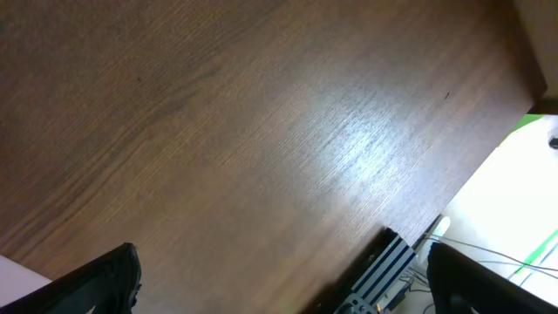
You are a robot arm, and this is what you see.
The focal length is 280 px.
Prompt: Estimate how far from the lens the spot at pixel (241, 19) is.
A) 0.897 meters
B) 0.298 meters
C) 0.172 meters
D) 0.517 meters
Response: B) 0.298 meters

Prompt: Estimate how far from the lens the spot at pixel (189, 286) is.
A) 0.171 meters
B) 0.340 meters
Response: B) 0.340 meters

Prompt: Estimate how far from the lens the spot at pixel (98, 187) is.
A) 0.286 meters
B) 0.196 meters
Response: A) 0.286 meters

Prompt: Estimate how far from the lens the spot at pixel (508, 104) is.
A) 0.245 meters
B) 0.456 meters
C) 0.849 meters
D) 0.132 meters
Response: B) 0.456 meters

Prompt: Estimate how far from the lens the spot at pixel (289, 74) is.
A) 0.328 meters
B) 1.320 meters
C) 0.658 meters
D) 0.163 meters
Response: A) 0.328 meters

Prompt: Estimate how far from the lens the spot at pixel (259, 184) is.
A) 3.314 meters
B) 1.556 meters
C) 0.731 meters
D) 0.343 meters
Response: D) 0.343 meters

